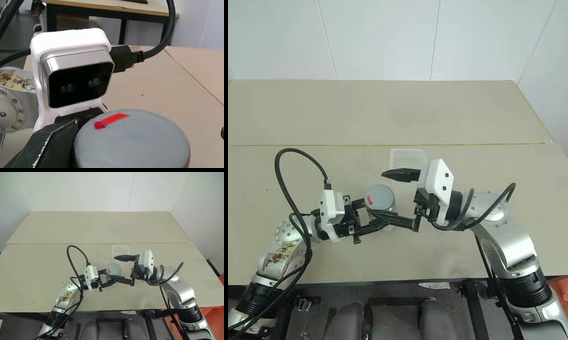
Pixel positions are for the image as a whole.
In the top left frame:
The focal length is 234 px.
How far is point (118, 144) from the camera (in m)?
0.091
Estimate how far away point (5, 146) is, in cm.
29.7
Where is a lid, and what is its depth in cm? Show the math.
Location: (131, 146)
Edges: (74, 154), (188, 159)
Apparent size = sqrt((188 - 74)**2 + (159 - 154)**2) = 114 px
Real size ~ 4.3 cm
Distance = focal length * real size / apparent size = 234 * 4.3 / 114 = 8.8 cm
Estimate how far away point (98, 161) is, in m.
0.084
